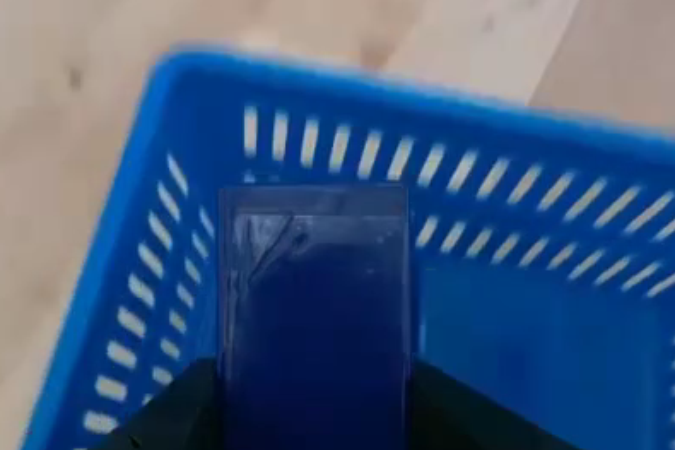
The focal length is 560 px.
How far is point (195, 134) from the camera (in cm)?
13.4
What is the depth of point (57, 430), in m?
0.11
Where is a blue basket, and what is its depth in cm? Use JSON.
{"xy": [605, 305], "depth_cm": 16.3}
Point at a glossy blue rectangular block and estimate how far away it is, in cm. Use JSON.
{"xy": [313, 301], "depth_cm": 9.0}
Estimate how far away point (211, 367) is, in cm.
10.1
